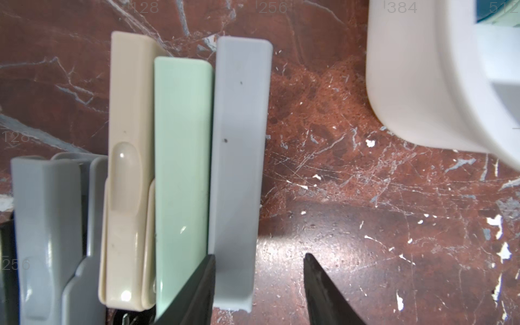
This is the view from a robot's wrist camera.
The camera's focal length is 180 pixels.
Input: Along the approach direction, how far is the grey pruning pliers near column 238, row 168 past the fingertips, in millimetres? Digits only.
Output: 17
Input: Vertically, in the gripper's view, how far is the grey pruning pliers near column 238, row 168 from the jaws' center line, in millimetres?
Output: 44 up
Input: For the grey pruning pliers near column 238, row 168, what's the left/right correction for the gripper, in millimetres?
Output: 10 left
